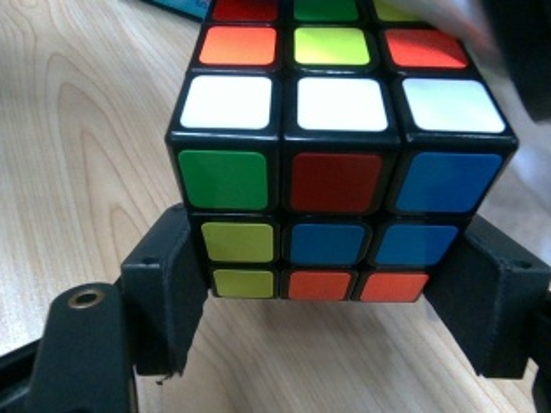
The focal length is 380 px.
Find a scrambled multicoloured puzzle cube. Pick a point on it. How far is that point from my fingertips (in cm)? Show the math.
Where the fingertips would meet: pixel (307, 231), depth ≈ 11.2 cm
Scrambled multicoloured puzzle cube: pixel (343, 142), depth ≈ 5.7 cm
Forward = object depth − fingertip depth = 5.7 − 11.2 = -5.5 cm
Right of the fingertips ≈ 0.1 cm
Down from the fingertips ≈ -1.7 cm
Distance = √(forward² + right² + down²) = √((-5.5)² + 0.1² + (-1.7)²) = 5.8 cm
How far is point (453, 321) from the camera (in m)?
0.079
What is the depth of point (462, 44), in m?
0.070
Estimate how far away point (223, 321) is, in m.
0.142
